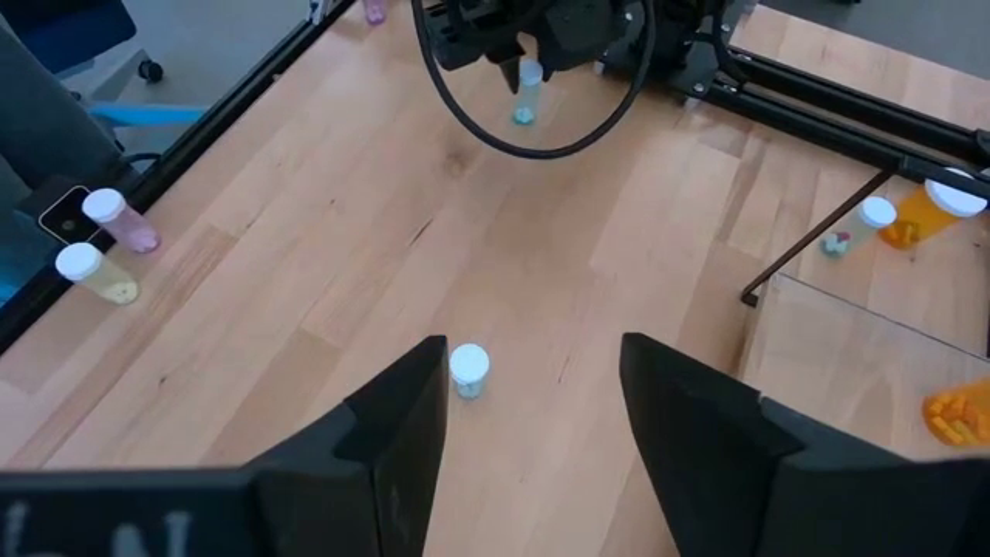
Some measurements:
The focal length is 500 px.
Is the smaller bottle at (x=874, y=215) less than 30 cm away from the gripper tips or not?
nope
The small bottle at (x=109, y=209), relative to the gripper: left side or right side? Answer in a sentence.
Aligning the TCP with the small bottle at (x=109, y=209) requires a shift to the left.
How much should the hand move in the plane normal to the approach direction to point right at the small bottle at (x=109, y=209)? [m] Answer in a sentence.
The sideways and vertical offset from the gripper's axis to the small bottle at (x=109, y=209) is 0.31 m left and 0.03 m down.
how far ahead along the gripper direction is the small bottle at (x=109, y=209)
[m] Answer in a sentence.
The approach depth from the fingertips to the small bottle at (x=109, y=209) is about 0.28 m.
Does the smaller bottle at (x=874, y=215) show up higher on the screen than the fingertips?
Yep.
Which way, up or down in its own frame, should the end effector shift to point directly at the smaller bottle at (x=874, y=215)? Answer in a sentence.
For pointing at the smaller bottle at (x=874, y=215), the required vertical shift in gripper coordinates is down.
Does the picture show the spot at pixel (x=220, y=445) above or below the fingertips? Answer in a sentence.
In the picture, the spot at pixel (x=220, y=445) is below the fingertips.
